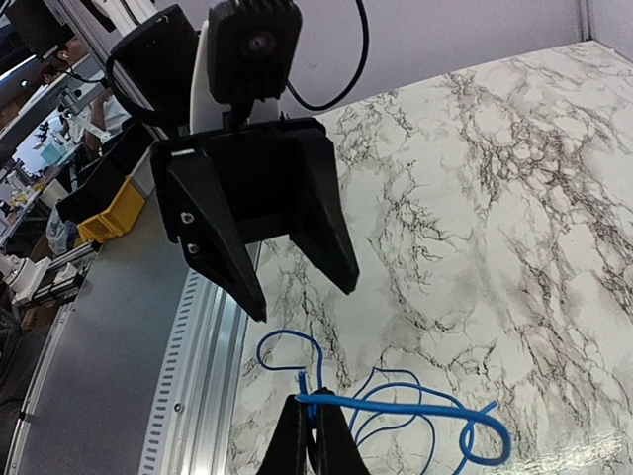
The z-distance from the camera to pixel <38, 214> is 94.4 in.
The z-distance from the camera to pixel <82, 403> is 16.1 in.
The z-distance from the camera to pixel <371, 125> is 21.6 in.
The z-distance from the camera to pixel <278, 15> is 4.5 in.
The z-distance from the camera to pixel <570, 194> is 11.6 in.
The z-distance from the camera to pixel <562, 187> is 12.0 in.
